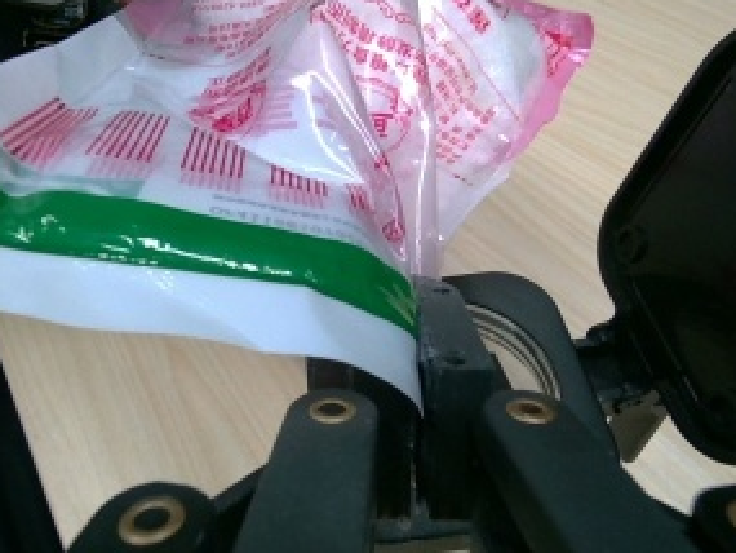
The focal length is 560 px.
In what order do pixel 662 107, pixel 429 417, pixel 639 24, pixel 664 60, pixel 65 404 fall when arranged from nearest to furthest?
pixel 429 417 → pixel 65 404 → pixel 662 107 → pixel 664 60 → pixel 639 24

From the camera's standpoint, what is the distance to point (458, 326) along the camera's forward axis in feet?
0.293

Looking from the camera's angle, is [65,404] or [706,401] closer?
[706,401]

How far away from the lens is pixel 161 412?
0.234 metres

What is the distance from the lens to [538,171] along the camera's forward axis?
0.327 m

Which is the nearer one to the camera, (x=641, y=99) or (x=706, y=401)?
(x=706, y=401)

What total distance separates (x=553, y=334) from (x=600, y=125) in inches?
9.55

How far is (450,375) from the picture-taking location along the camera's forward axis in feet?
0.253

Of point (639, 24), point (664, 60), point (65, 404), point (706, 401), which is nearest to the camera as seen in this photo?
point (706, 401)

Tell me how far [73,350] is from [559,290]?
0.230 m

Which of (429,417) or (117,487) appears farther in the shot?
(117,487)

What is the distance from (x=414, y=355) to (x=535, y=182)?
0.854 ft

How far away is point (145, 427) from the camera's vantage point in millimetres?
230

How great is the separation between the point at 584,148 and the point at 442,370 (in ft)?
0.990

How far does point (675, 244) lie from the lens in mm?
138

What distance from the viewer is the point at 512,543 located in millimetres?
70

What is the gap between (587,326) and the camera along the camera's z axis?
10.14 inches

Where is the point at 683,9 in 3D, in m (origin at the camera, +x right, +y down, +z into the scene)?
(0.246, -0.209, 0.447)

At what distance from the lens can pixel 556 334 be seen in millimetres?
158

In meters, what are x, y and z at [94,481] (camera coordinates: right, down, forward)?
(-0.108, 0.081, 0.215)

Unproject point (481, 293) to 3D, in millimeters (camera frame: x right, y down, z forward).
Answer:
(33, 5, 168)

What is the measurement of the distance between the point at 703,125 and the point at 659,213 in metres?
0.023

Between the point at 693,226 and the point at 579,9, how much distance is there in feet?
1.259
